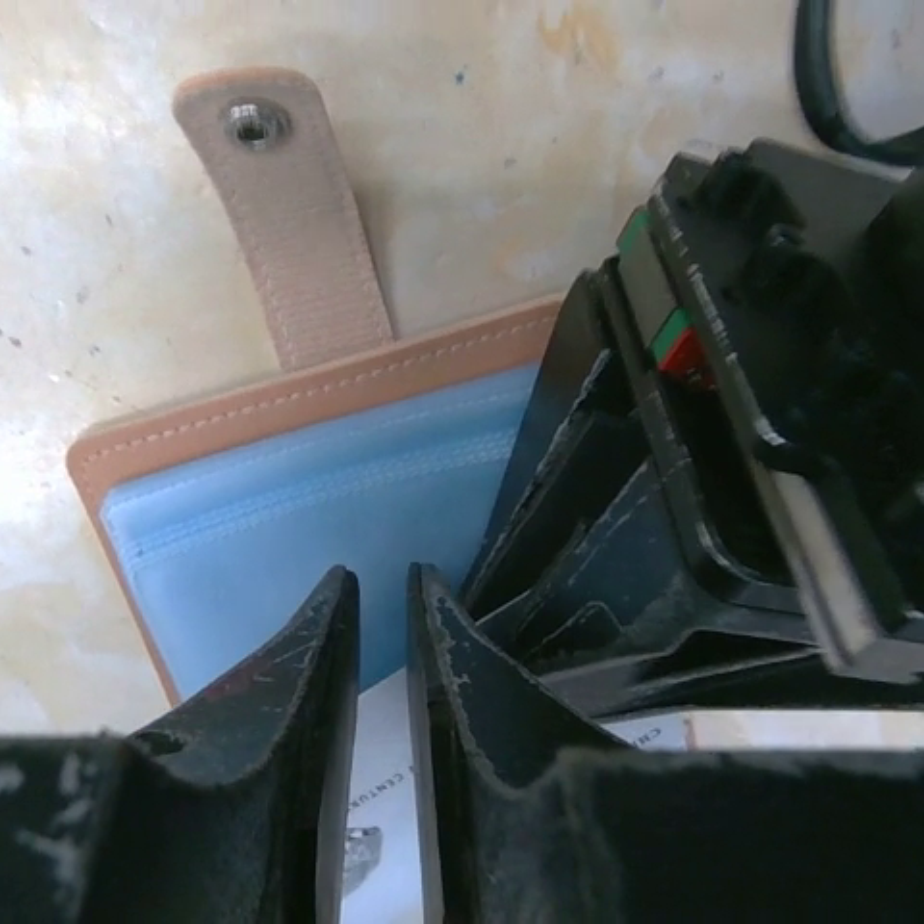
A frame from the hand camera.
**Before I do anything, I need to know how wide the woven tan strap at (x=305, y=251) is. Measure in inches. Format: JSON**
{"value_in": 0.8}

